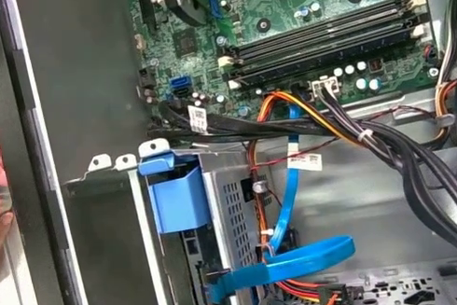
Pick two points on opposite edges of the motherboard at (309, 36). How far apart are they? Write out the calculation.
Physical span ≈ 25.0 cm
Edge pixels: (135, 36), (433, 36)
Span in pixels = 433 - 135 = 298 px
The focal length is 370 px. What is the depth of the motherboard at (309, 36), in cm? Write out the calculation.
Depth = focal length * physical span / span in pixels = 370 * 25.0 / 298 = 31.0 cm
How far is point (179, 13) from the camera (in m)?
0.27
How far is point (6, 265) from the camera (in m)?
0.44
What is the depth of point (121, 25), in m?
0.33
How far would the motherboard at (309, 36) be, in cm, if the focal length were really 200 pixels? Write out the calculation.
Depth = focal length * physical span / span in pixels = 200 * 25.0 / 298 = 16.8 cm
